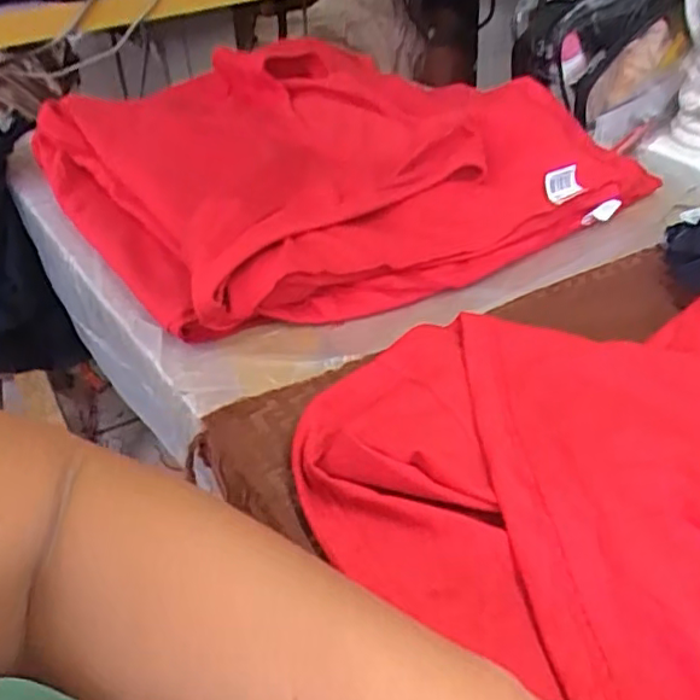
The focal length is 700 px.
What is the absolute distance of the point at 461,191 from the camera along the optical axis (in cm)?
57.1

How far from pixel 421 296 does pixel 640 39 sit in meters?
0.38

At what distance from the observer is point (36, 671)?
26.2 cm

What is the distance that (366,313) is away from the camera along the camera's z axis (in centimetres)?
50.8

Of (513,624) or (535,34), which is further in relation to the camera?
(535,34)

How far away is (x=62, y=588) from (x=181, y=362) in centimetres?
23.8

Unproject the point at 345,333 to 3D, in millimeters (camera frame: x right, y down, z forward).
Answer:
(-3, -12, 504)

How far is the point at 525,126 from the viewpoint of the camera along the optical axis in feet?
2.01

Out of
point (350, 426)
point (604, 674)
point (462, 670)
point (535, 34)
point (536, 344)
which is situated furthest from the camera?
point (535, 34)

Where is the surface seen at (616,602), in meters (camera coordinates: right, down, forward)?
(0.117, 0.111, 0.309)

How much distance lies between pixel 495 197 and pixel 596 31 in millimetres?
238

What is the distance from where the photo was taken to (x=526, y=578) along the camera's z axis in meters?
0.32

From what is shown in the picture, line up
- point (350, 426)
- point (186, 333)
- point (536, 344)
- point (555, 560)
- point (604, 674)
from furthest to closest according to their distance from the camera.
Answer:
1. point (186, 333)
2. point (536, 344)
3. point (350, 426)
4. point (555, 560)
5. point (604, 674)

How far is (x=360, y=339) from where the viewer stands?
0.51 meters

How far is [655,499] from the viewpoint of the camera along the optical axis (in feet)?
1.12

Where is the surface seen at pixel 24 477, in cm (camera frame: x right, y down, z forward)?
(-11.1, 4.3, 24.0)

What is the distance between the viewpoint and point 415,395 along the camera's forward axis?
0.41 m

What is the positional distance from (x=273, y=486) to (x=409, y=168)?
0.29m

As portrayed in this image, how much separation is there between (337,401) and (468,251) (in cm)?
18.9

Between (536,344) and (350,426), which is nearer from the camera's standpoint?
(350,426)

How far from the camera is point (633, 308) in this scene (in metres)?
0.50

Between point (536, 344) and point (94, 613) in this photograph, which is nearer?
point (94, 613)

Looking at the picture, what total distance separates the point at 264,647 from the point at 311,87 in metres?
0.59
